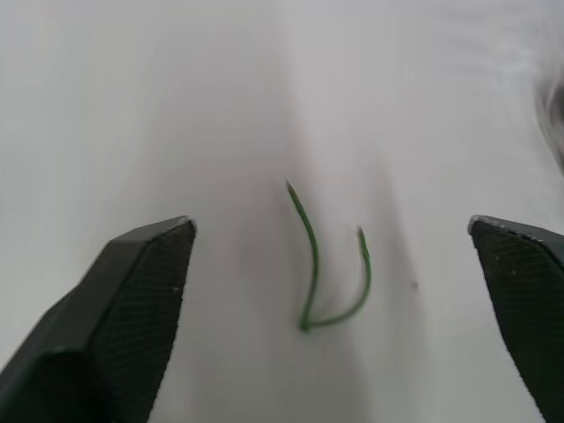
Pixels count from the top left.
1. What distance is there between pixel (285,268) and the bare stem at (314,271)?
1.2 cm
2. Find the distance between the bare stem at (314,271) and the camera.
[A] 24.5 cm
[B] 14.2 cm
B
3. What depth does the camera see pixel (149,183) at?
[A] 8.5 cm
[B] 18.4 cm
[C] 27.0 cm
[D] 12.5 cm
D
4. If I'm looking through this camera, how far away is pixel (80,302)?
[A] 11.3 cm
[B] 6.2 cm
B
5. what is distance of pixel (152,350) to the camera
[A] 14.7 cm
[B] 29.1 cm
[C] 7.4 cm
C
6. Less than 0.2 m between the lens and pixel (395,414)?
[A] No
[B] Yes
B
